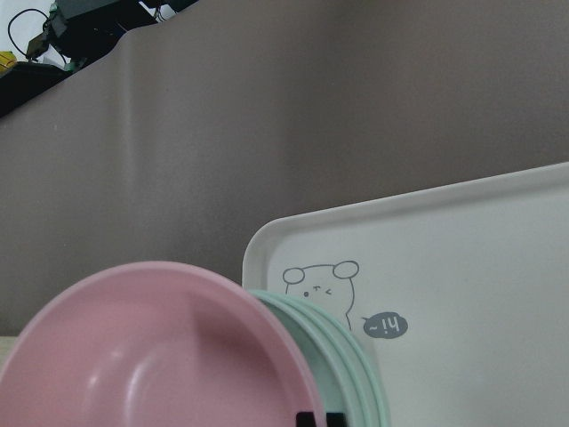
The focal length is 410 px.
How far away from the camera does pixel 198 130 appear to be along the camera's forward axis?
40.3cm

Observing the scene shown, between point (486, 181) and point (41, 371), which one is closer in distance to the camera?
point (41, 371)

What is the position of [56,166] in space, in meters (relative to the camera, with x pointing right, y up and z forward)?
(-0.296, 0.059, 0.531)

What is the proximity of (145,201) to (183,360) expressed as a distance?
24.8 centimetres

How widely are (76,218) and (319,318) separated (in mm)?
341

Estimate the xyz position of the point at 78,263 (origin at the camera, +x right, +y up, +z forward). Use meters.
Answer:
(-0.227, -0.057, 0.452)

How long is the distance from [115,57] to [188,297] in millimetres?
433

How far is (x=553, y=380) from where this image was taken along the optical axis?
20.8cm

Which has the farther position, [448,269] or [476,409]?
[448,269]

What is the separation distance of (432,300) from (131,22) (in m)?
0.500

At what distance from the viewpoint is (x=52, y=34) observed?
1.985 feet

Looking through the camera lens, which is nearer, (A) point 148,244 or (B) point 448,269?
(B) point 448,269

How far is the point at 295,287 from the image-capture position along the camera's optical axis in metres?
0.298

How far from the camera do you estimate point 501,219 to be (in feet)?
0.784

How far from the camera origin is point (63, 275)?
46.2cm

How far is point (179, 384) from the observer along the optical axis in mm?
202

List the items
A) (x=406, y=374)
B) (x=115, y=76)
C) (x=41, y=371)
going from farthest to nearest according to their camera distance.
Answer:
(x=115, y=76) → (x=406, y=374) → (x=41, y=371)

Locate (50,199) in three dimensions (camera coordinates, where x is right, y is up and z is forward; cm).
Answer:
(-29.7, 1.6, 51.8)

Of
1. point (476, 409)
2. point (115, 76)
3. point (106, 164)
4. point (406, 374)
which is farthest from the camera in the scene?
point (115, 76)

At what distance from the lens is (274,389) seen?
18.7cm

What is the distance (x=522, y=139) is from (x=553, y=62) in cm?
5.1

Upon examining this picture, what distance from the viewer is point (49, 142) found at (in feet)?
1.828

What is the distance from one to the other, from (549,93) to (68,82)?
577mm
